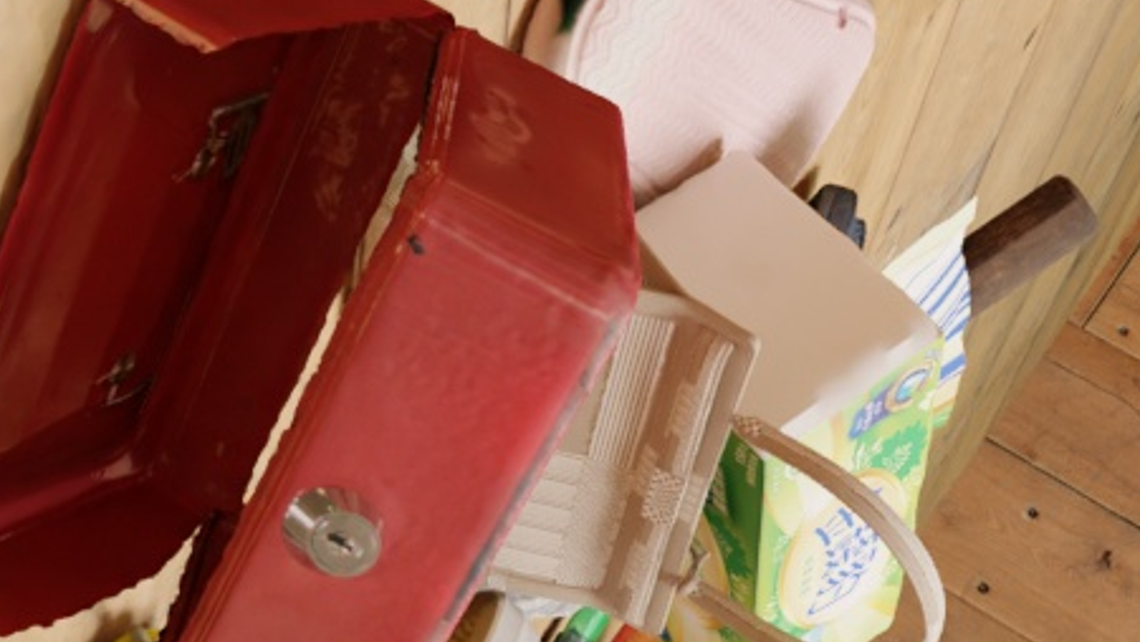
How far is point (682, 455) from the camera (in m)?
0.955
